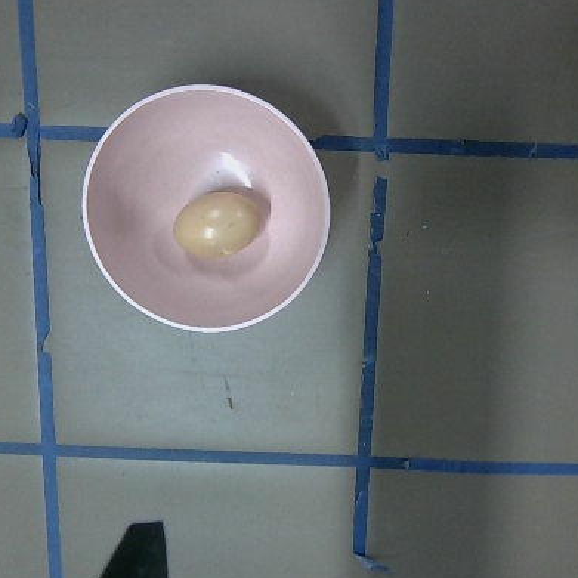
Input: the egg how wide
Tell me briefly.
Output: Close to 1.6 inches.
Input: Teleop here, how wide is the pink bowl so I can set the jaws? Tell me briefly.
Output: Probably around 5.7 inches.
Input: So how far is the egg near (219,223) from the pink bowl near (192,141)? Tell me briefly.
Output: Looks like 2.3 inches.
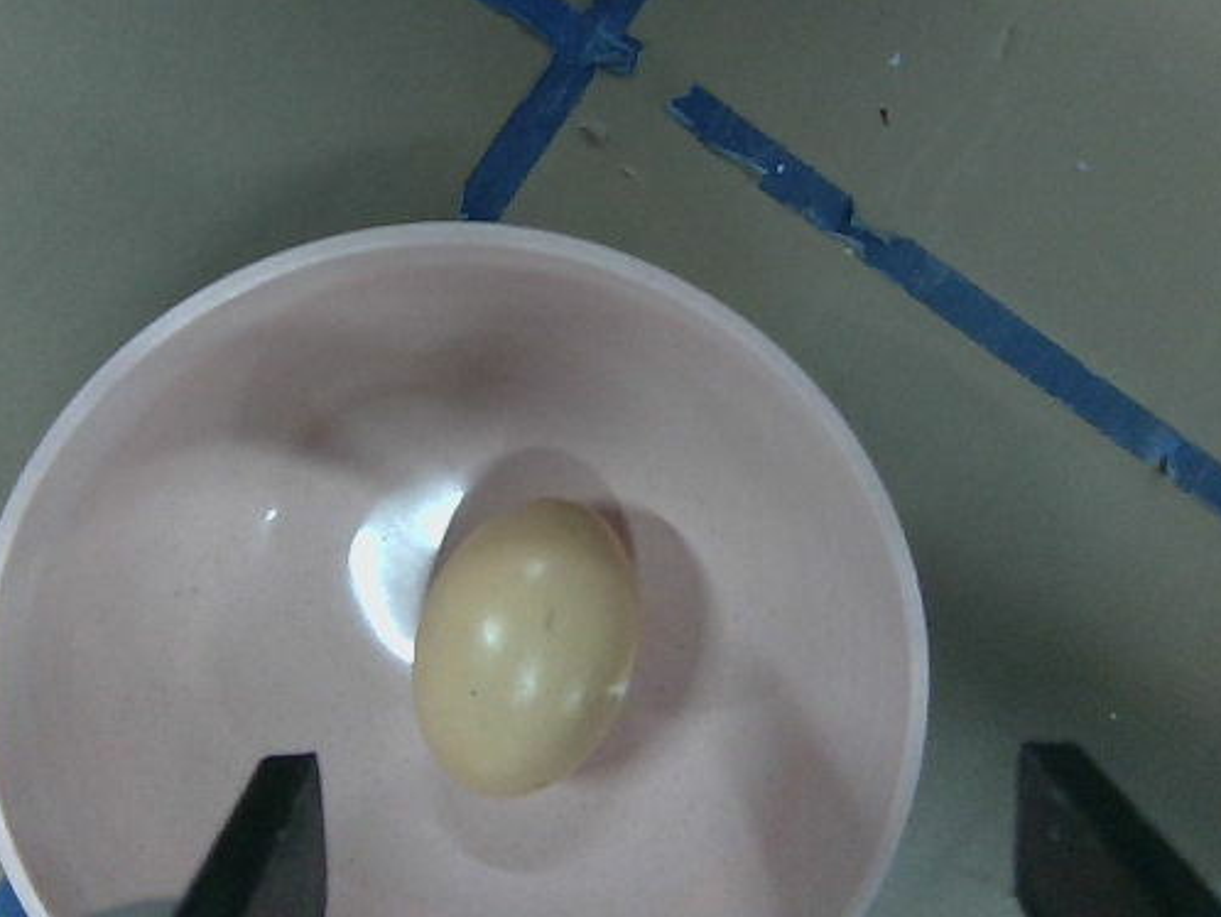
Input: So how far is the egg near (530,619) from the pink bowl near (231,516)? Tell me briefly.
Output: Looks like 2.4 inches.
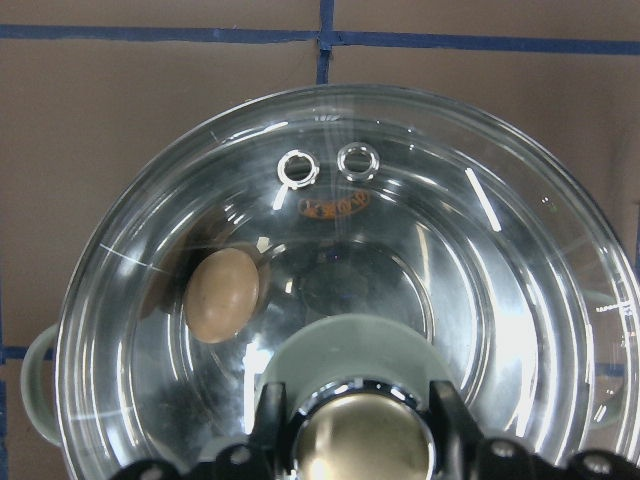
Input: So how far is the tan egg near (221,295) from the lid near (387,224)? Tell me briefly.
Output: Looks like 4.3 inches.
